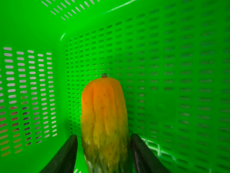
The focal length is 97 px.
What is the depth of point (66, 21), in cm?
13.6
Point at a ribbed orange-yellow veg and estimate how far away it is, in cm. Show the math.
Pixel: (104, 112)
Edge pixels: (80, 125), (128, 121)
Apparent span = sqrt((128 - 80)^2 + (125 - 121)^2) = 48 px
True span: about 4.4 cm
Distance from the camera = focal length * true span / apparent span = 97 * 4.4 / 48 = 8.9 cm
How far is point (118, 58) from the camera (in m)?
0.113
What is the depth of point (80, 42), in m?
0.144
